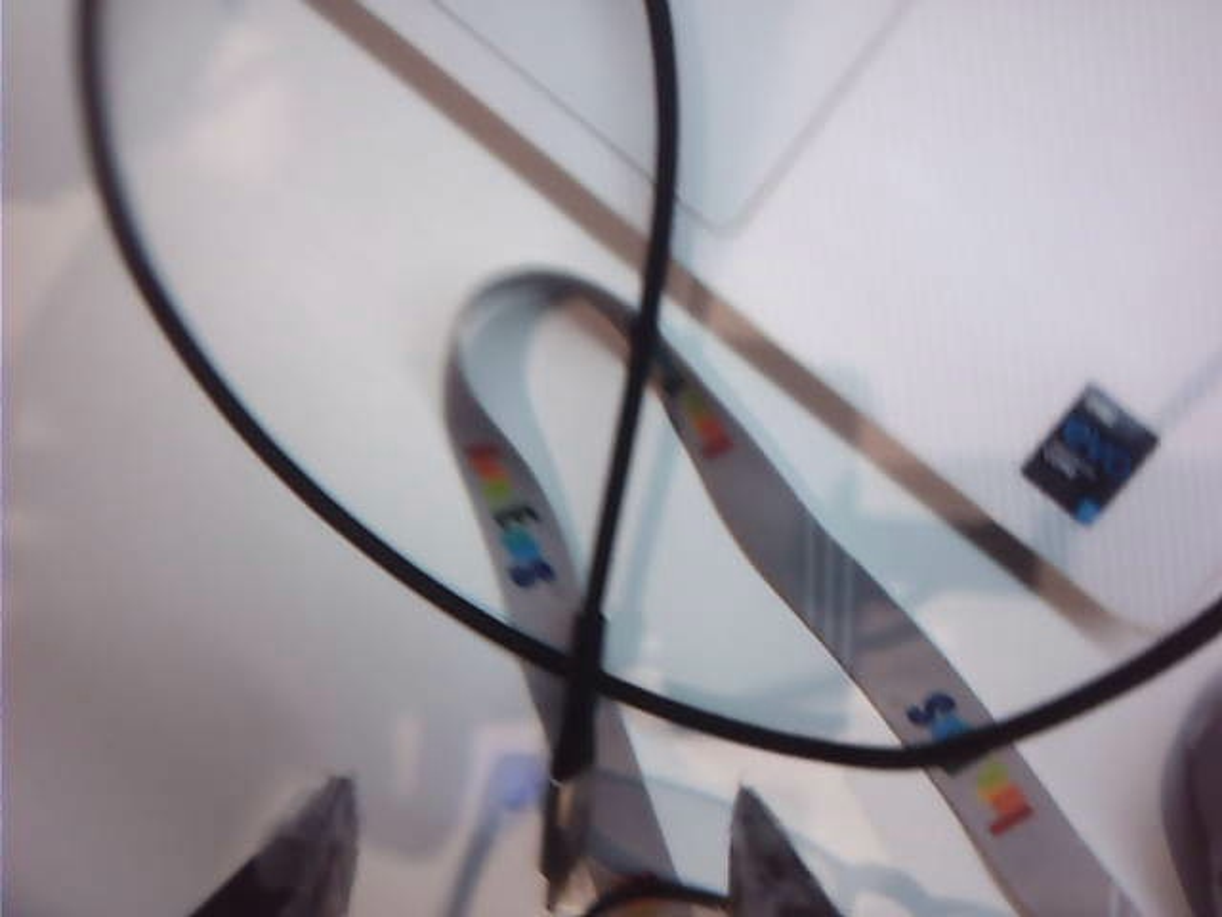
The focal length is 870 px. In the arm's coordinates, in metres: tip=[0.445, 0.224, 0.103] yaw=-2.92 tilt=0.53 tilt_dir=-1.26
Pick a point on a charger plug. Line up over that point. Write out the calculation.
Charger plug: pixel (564, 734)
Where the gripper would land: (589, 669)
Error right in the image ≈ -0.004 m
Error up in the image ≈ -0.011 m
Image right, in the arm's axes = (cos(yaw), sin(yaw)) = (cos(-2.92), sin(-2.92)) = (-0.976, -0.220)
Image up, in the arm's axes = (-sin(yaw), cos(yaw)) = (0.220, -0.976)
Move = error right · image right + error up · image up = -0.004 · (-0.976, -0.220) + (-0.011) · (0.220, -0.976) = (0.001, 0.012) m
Goal = tip + move = (0.445, 0.224) + (0.001, 0.012) = (0.446, 0.236) m
Length of the move = √(0.001² + 0.012²) = 0.012 m
Already lined up (within 0.02 m)? 0.012 < 0.02, so yes
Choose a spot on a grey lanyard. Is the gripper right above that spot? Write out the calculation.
Grey lanyard: pixel (841, 631)
Where the gripper would land: (589, 669)
Error right in the image ≈ 0.043 m
Error up in the image ≈ 0.007 m
Image right, in the arm's axes = (cos(yaw), sin(yaw)) = (cos(-2.92), sin(-2.92)) = (-0.976, -0.220)
Image up, in the arm's axes = (-sin(yaw), cos(yaw)) = (0.220, -0.976)
Move = error right · image right + error up · image up = 0.043 · (-0.976, -0.220) + 0.007 · (0.220, -0.976) = (-0.040, -0.016) m
Goal = tip + move = (0.445, 0.224) + (-0.040, -0.016) = (0.405, 0.208) m
Length of the move = √((-0.040)² + (-0.016)²) = 0.043 m
Lined up (within 0.02 m)? 0.043 ≥ 0.02, so no
